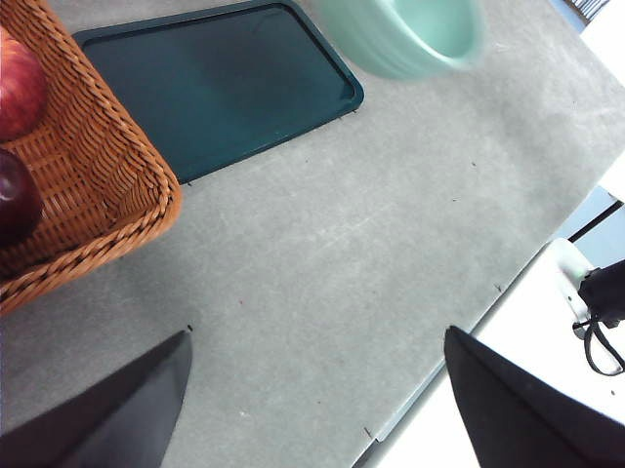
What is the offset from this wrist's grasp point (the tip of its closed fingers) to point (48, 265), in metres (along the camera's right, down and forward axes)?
(-0.150, -0.013, 0.122)

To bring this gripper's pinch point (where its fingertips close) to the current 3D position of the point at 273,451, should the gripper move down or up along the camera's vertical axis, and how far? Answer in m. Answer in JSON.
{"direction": "down", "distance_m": 0.123}

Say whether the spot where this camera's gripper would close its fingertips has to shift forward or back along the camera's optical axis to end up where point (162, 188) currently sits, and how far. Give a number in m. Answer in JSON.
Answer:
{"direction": "forward", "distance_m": 0.170}

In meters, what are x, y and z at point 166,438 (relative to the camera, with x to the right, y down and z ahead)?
(-0.037, 0.049, 0.107)

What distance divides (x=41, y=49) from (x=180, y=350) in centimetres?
30.6

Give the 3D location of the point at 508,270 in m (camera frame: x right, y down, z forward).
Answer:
(0.207, 0.040, 0.490)

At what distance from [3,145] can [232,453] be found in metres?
0.269

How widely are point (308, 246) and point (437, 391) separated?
169mm

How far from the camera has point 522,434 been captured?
0.273ft

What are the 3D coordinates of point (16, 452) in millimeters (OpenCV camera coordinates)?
(-48, 34, 69)

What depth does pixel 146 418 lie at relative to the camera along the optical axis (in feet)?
0.316

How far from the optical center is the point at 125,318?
0.309 metres

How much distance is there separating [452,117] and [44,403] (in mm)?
517

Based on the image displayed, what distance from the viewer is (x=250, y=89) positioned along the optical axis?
44.3 cm

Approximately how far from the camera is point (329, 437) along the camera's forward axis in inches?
13.12

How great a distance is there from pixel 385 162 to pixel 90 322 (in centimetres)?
32.1

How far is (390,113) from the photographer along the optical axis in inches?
20.49

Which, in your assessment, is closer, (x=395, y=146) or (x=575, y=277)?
(x=395, y=146)

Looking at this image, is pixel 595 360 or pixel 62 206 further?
pixel 595 360

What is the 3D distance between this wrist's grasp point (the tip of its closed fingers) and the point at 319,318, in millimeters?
251

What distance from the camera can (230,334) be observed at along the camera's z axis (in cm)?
33.4

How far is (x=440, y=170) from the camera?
515 millimetres

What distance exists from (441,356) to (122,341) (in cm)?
26.9

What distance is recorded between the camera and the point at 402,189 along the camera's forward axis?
0.476m

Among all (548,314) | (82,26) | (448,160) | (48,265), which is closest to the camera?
(48,265)

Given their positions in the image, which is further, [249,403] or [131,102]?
[131,102]

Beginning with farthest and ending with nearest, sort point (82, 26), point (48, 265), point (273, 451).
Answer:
point (82, 26) > point (273, 451) > point (48, 265)
